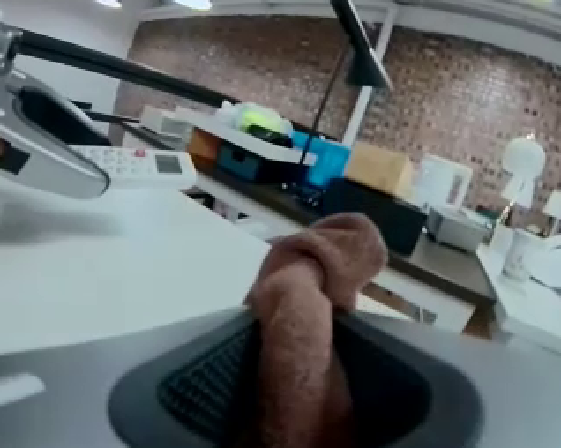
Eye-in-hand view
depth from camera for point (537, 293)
0.4 metres
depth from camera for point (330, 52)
2.6 metres
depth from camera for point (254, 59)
3.1 metres
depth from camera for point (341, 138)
2.7 metres
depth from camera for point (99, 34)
3.9 metres
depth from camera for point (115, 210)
0.3 metres
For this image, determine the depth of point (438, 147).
2.2 metres
